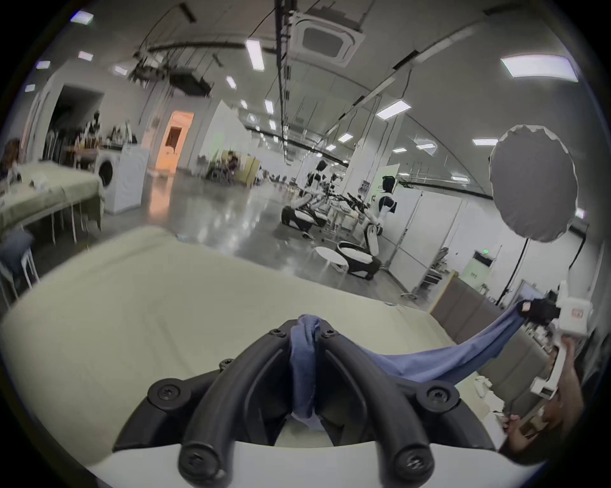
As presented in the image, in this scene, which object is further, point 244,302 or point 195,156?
point 195,156

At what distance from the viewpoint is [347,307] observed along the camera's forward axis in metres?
0.843

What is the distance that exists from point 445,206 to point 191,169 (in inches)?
302.31

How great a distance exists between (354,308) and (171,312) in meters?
0.794

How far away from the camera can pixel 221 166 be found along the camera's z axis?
604.9cm

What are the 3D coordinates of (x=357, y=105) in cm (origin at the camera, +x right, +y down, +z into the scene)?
(176.3, -474.1, 480.7)

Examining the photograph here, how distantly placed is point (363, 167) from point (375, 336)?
600.0 centimetres

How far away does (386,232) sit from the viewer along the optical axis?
3.818 metres

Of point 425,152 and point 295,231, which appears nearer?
point 295,231

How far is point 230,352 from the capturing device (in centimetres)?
38.8

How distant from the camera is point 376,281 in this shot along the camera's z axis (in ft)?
9.074

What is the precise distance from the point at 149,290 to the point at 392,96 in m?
7.352

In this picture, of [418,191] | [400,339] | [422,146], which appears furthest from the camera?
[422,146]

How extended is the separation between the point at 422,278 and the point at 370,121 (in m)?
5.565

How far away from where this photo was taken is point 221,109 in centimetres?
516.4

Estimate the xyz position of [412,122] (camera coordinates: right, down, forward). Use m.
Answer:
(4.326, -4.972, 5.402)

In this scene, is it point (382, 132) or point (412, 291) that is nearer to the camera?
point (412, 291)

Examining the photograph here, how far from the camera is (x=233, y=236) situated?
2377 mm

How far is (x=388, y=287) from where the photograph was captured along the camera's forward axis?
2711 millimetres

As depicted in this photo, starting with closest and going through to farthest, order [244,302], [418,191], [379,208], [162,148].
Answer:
[244,302] → [379,208] → [418,191] → [162,148]

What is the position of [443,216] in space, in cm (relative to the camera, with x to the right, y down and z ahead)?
(221.3, -45.1, 233.3)

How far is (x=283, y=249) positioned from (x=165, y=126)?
7.245 metres

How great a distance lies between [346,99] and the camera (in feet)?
18.116
